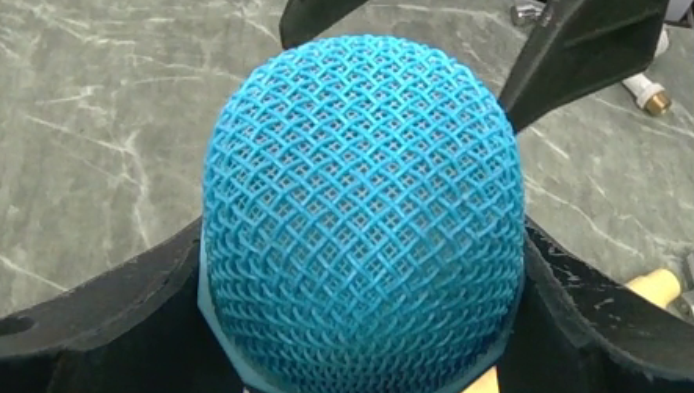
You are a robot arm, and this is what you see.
**Question:** Now determine: the spot at pixel (157, 118) or the spot at pixel (577, 18), which is farther from the camera?
**Answer:** the spot at pixel (157, 118)

**Question:** So how far away from us is the spot at pixel (314, 130) in this picture? Round it.
**Answer:** 9 centimetres

**Question:** whats closer to the camera the spot at pixel (112, 121) or the spot at pixel (455, 370)
**Answer:** the spot at pixel (455, 370)

**Question:** In this picture, how far from the camera is the spot at pixel (210, 287)? Round it.
**Answer:** 10 centimetres

**Question:** Find the distance between the spot at pixel (453, 387) and the camera. Round it.
**Answer:** 10 centimetres

